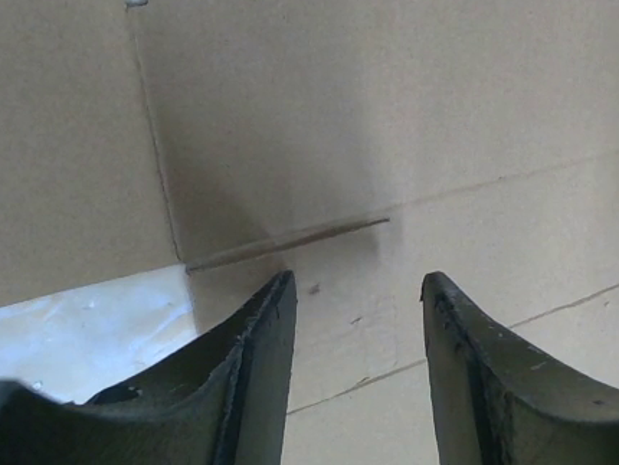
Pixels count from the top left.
How far away from the viewer does pixel <344, 39> sit? (Unit: m) Tell me briefly.

Depth: 0.134 metres.

Which one is farther, camera-wise: pixel <231, 52> or pixel <267, 336>? Tell me briefly.

Pixel <231, 52> is the farther one.

Camera-to-pixel <272, 393> range? (Unit: m) Tell me briefly.

The depth is 0.109 metres.

From the camera, how far is pixel <436, 200>? (Unit: m) Tell me briefly.

Around 0.165 metres.

